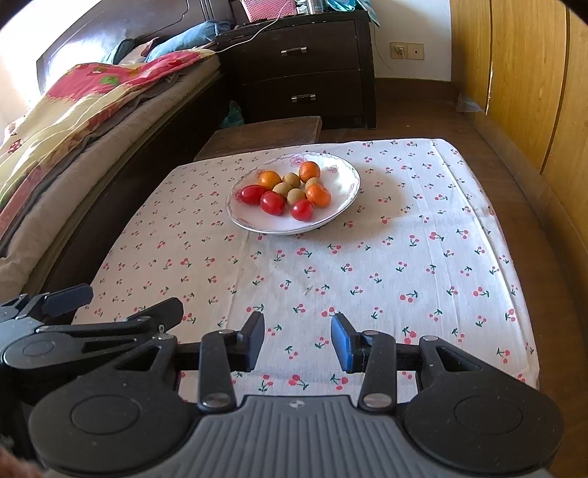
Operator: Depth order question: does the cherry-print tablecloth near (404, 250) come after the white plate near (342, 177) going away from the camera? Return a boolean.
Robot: False
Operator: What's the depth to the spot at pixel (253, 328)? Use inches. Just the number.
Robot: 4.5
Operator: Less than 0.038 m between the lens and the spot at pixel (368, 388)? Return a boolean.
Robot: False
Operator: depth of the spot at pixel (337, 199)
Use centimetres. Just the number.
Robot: 36.3
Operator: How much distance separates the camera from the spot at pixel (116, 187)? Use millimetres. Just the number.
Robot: 447
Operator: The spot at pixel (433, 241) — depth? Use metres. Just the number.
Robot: 0.293
